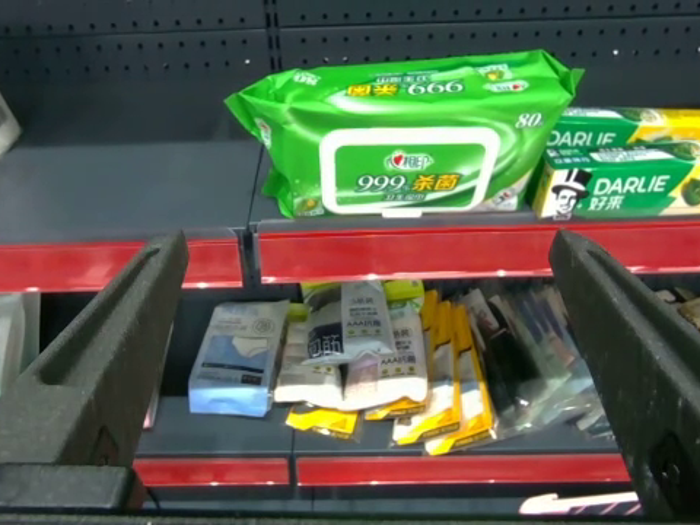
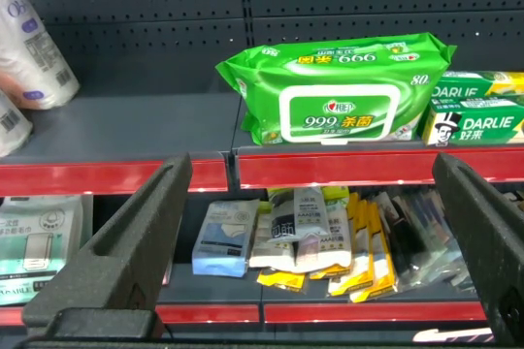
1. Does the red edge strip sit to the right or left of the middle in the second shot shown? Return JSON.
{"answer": "left"}
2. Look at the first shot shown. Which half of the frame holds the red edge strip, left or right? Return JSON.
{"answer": "right"}
